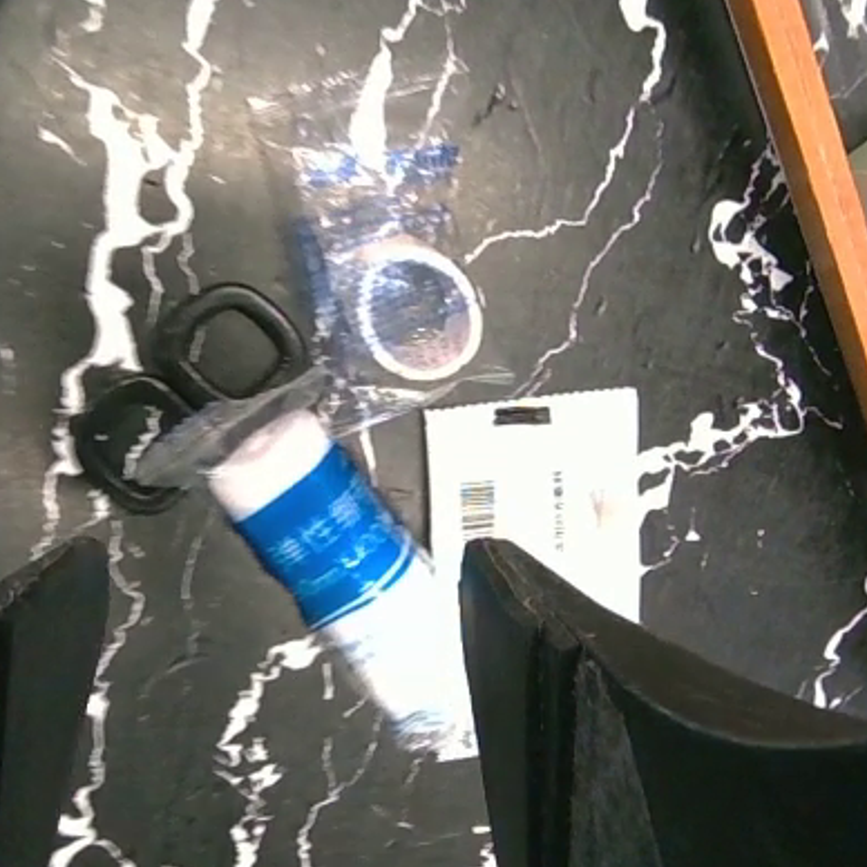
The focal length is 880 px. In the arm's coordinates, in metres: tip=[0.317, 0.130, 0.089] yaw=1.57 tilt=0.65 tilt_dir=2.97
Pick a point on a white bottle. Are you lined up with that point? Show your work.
White bottle: pixel (311, 517)
Going straight down, the gripper lands at: (261, 484)
Gap right in the picture ~ 0.011 m
Gap up in the picture ~ -0.007 m
Picture right, in the arm's axes = (cos(yaw), sin(yaw)) = (cos(1.57), sin(1.57)) = (0.001, 1.000)
Picture up, in the arm's axes = (-sin(yaw), cos(yaw)) = (-1.000, 0.001)
Move = gap right * picture right + gap up * picture up = 0.011 * (0.001, 1.000) + (-0.007) * (-1.000, 0.001) = (0.007, 0.011) m
Goal = tip + move = (0.317, 0.130) + (0.007, 0.011) = (0.324, 0.141) m
Distance to move = sqrt(0.007**2 + 0.011**2) = 0.013 m
Lined up (within 0.02 m)? 0.013 < 0.02, so yes
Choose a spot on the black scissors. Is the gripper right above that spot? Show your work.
Black scissors: pixel (173, 387)
Going straight down, the gripper lands at: (261, 484)
Gap right in the picture ~ -0.019 m
Gap up in the picture ~ 0.016 m
Picture right, in the arm's axes = (cos(yaw), sin(yaw)) = (cos(1.57), sin(1.57)) = (0.001, 1.000)
Picture up, in the arm's axes = (-sin(yaw), cos(yaw)) = (-1.000, 0.001)
Move = gap right * picture right + gap up * picture up = -0.019 * (0.001, 1.000) + 0.016 * (-1.000, 0.001) = (-0.016, -0.019) m
Goal = tip + move = (0.317, 0.130) + (-0.016, -0.019) = (0.301, 0.111) m
Distance to move = sqrt((-0.016)**2 + (-0.019)**2) = 0.025 m
Lined up (within 0.02 m)? 0.025 >= 0.02, so no
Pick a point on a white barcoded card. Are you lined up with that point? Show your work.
White barcoded card: pixel (535, 472)
Going straight down, the gripper lands at: (261, 484)
Gap right in the picture ~ 0.075 m
Gap up in the picture ~ -0.008 m
Picture right, in the arm's axes = (cos(yaw), sin(yaw)) = (cos(1.57), sin(1.57)) = (0.001, 1.000)
Picture up, in the arm's axes = (-sin(yaw), cos(yaw)) = (-1.000, 0.001)
Move = gap right * picture right + gap up * picture up = 0.075 * (0.001, 1.000) + (-0.008) * (-1.000, 0.001) = (0.008, 0.075) m
Goal = tip + move = (0.317, 0.130) + (0.008, 0.075) = (0.325, 0.205) m
Distance to move = sqrt(0.008**2 + 0.075**2) = 0.075 m
Lined up (within 0.02 m)? 0.075 >= 0.02, so no
